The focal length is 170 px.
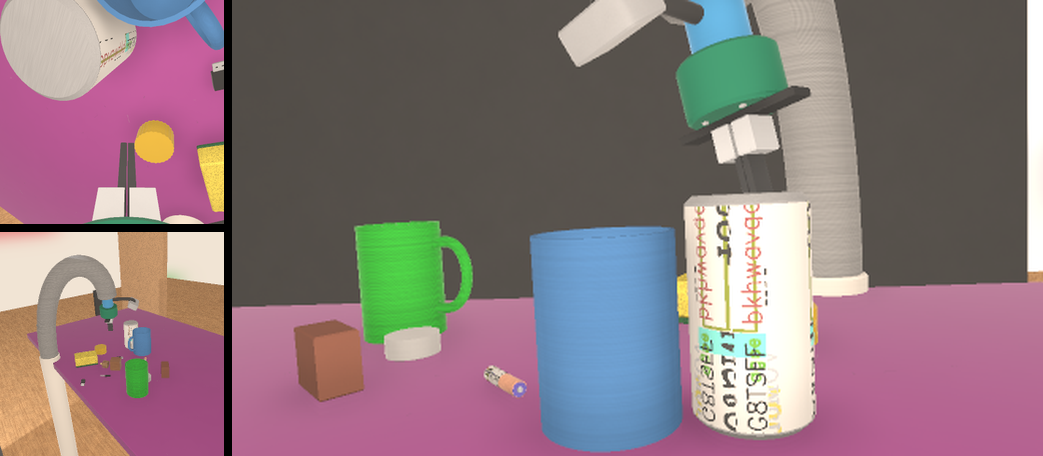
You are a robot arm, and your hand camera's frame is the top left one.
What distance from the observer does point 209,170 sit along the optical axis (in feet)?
0.673

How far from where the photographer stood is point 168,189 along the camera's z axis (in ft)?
0.977

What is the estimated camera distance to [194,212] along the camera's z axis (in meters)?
0.305

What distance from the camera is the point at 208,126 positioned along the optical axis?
22.1 centimetres

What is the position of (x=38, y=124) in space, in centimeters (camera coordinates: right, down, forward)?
(-12.4, 2.2, 31.7)

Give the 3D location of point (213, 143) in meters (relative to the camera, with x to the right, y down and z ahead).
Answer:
(0.142, 0.044, 0.228)

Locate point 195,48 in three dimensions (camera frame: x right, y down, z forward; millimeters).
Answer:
(94, -71, 184)

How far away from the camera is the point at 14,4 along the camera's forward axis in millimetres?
99

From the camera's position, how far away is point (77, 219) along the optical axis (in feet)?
1.430

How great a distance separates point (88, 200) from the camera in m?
0.383

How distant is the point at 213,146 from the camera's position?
22.3 centimetres

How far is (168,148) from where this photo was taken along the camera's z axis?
0.729 feet
